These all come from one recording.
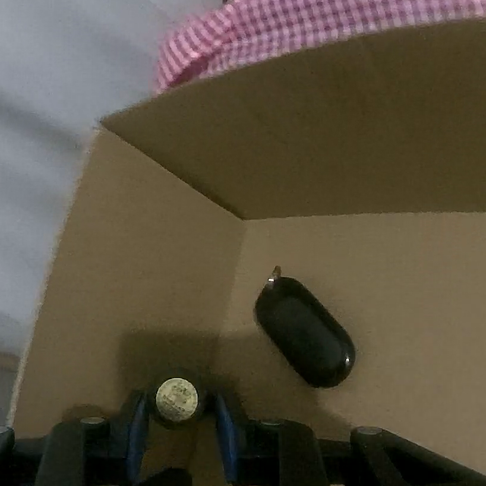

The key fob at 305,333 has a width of 0.029 m.
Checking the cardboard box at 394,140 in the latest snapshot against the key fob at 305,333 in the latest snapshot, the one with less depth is the cardboard box.
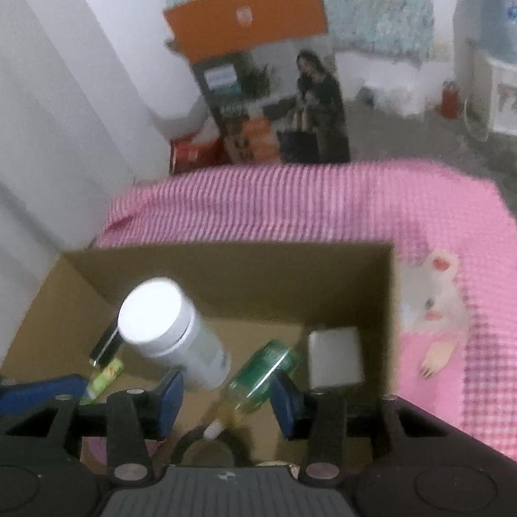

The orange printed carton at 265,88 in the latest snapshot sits 0.828 m from the camera.
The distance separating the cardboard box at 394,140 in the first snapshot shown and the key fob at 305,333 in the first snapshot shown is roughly 0.090 m.
